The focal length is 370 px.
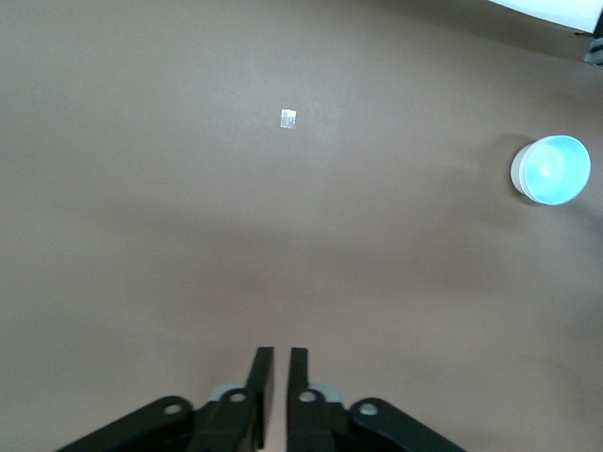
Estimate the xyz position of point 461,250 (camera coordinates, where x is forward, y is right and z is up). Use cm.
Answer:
(70.0, 30.2, -3.8)

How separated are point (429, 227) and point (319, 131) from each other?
0.890 ft

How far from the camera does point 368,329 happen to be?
2.361ft

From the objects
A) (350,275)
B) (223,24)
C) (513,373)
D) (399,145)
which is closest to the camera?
(223,24)

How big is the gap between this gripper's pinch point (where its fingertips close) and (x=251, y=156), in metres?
0.512

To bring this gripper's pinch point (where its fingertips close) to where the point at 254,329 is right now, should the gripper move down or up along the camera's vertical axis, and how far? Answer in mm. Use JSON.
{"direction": "down", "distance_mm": 128}

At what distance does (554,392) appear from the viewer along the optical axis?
785 millimetres

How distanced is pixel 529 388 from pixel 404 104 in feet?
2.150

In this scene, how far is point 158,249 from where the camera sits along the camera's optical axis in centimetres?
65.4

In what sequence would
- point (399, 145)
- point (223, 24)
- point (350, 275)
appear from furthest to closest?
point (350, 275)
point (399, 145)
point (223, 24)

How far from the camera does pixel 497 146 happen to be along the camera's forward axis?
0.663 meters

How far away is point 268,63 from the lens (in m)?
0.604

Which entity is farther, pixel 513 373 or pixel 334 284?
pixel 513 373

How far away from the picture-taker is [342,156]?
2.120ft

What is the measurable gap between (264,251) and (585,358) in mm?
722

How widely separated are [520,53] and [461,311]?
1.591ft

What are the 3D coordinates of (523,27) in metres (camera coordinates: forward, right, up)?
(0.622, 0.376, 0.348)

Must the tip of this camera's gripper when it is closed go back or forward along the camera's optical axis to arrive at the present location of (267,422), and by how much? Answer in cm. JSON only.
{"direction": "back", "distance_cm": 1.9}

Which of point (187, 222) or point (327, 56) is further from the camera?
point (187, 222)

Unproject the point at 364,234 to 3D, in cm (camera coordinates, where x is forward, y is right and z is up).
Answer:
(67.9, 11.1, -0.9)

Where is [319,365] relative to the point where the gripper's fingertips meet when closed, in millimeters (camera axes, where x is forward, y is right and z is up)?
(563, 41, -209)

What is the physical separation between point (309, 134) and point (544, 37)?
0.440m

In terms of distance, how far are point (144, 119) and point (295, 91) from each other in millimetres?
256

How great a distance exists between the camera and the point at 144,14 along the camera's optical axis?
574 mm

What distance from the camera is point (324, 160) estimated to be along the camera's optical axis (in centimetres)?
64.5

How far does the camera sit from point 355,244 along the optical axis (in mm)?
682
